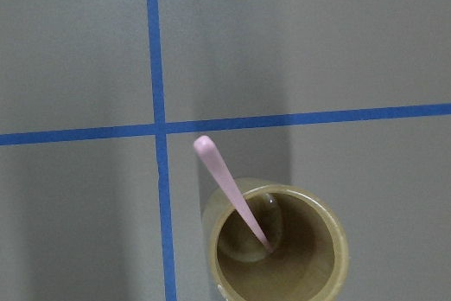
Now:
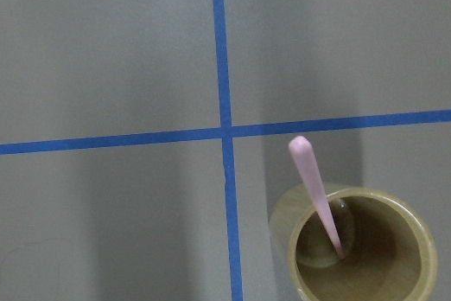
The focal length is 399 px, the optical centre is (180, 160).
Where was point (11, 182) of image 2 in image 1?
out of view
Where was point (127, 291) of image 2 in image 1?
[59, 292]
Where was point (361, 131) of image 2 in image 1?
[290, 128]
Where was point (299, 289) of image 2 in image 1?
[219, 285]
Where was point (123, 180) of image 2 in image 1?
[54, 177]
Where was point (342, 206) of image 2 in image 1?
[271, 201]
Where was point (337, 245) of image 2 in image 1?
[263, 240]
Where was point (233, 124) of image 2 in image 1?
[167, 120]
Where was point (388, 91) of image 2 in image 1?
[315, 90]
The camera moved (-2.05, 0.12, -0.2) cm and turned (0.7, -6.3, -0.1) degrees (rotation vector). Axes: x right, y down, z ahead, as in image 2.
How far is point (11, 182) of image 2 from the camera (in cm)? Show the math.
Same point in image 1: out of view, so can't triangulate
Depth ≈ 38.6 cm
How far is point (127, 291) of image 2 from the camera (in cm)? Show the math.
Same point in image 1: (59, 292)
Lens distortion: small
Without the rotation = (59, 292) rotated by (-0.7, 6.3, 0.1) degrees = (105, 294)
Shift in x = 105 − 127 = -22 px
Pixels from centre = 105 − 180 = -75 px
Depth = (focal length × move right − pixels from centre × move ahead) ÷ shift = (399 × (-2.05) − (-75) × (-0.2)) ÷ (-22) = (-817.95 − 15) ÷ (-22) = -832.95 ÷ (-22) = 37.9 cm
